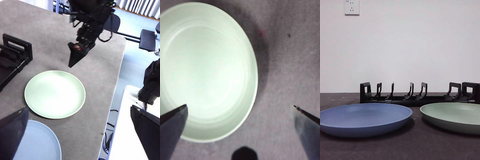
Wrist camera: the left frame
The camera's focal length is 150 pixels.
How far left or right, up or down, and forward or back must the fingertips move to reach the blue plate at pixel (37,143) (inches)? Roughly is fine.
Left: 4 in; down: 9 in; forward: 8 in.
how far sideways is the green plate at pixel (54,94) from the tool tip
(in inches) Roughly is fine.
Left: 3 in.
